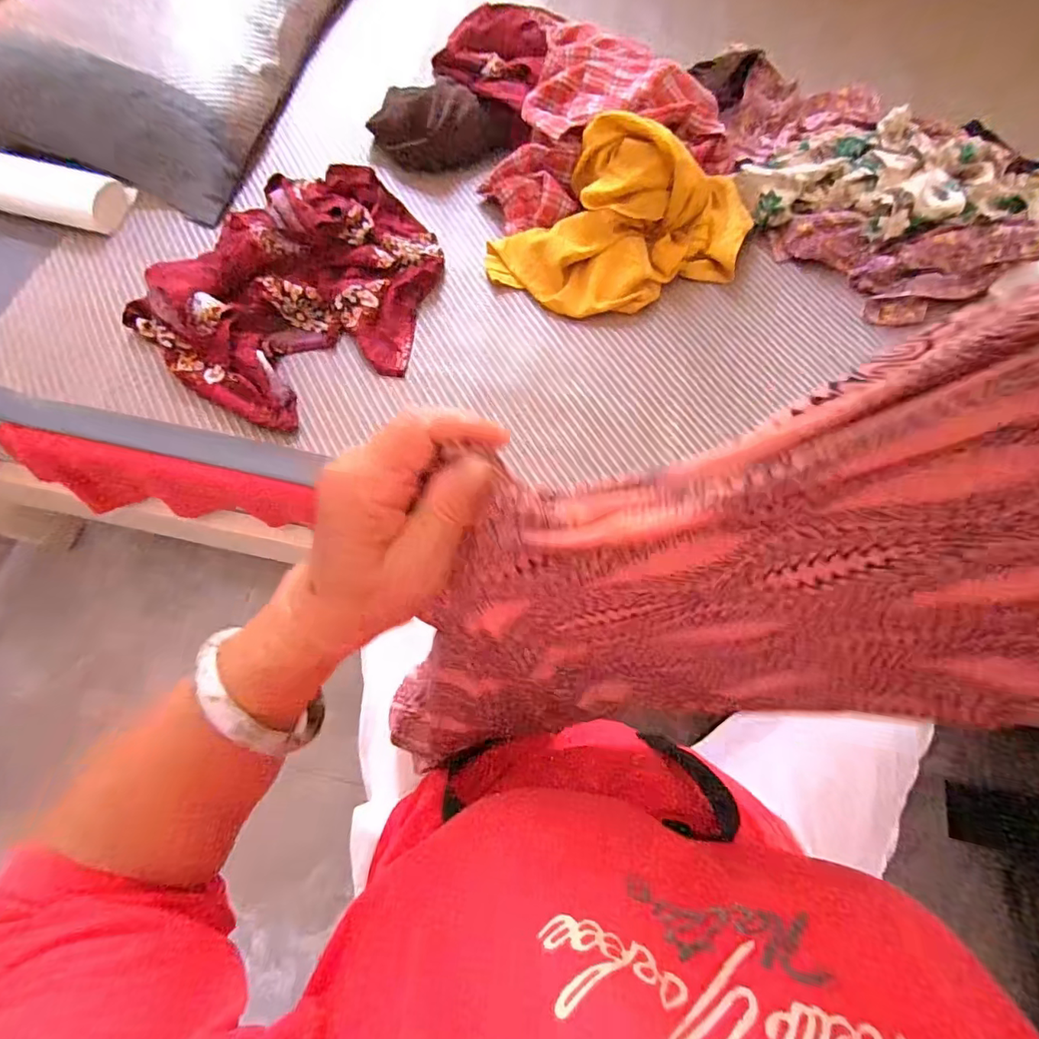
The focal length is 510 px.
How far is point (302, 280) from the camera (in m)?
0.580
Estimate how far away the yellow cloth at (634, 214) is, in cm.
63.2
